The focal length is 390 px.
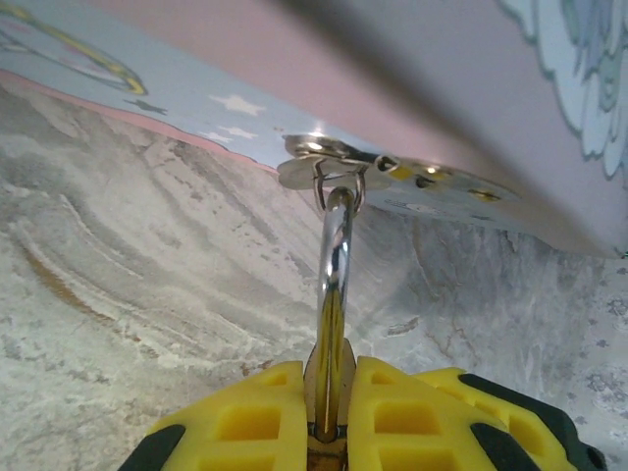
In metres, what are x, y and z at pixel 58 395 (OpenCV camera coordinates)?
(-0.055, 0.034, 0.080)

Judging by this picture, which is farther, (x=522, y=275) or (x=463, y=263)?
(x=522, y=275)

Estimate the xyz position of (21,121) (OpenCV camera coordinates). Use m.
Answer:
(-0.053, -0.020, 0.068)

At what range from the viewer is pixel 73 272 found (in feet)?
0.256

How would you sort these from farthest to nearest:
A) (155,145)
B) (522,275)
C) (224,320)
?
1. (522,275)
2. (224,320)
3. (155,145)

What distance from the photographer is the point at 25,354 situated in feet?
0.245

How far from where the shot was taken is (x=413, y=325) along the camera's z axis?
0.181 metres

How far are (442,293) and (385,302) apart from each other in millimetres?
50

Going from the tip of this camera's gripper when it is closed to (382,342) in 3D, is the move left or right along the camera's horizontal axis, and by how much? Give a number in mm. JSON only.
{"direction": "right", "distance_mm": 26}

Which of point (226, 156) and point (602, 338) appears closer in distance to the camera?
point (226, 156)

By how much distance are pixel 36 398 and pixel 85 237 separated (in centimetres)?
3.4

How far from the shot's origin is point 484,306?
9.41 inches

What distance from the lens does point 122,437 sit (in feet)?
0.301

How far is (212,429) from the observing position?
6.1 centimetres

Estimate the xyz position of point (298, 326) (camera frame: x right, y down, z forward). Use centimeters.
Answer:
(-0.7, 3.0, 12.7)

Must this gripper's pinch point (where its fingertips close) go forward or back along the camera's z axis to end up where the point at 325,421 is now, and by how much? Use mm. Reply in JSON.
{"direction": "back", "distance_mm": 23}

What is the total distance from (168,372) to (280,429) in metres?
0.048

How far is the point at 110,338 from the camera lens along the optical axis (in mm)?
86

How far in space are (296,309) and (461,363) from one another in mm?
150

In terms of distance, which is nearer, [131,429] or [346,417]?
[346,417]

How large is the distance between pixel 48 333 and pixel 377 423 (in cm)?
6.7

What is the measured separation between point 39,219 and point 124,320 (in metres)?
0.028

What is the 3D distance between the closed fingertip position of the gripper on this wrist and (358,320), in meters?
0.058

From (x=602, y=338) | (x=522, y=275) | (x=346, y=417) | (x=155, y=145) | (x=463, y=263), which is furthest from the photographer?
(x=602, y=338)

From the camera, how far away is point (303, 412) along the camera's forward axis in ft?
0.214

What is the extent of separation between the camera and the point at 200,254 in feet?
0.320

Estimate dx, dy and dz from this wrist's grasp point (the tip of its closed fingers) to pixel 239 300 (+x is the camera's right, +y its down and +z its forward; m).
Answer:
(-0.024, -0.017, 0.016)
